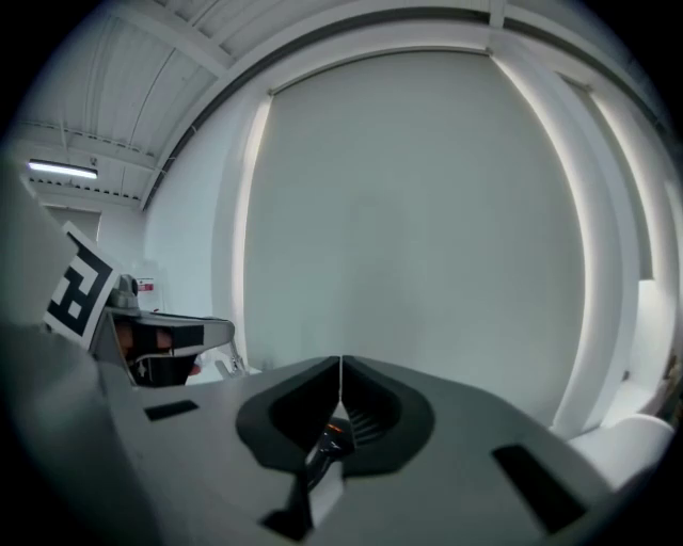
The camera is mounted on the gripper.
Is the spot at (286, 244) or is the spot at (388, 279) the farther one from the camera? Answer: the spot at (286, 244)
How far from the camera would you say the spot at (433, 347) is? Use cm. Answer: about 42.4 cm
Is it more than 100 cm from the camera to the spot at (397, 271)? Write 1 for yes and 0 for no. Answer: 0
how far past the spot at (466, 249) is the spot at (245, 222), depth-wise
Use cm. Answer: about 30.4 cm
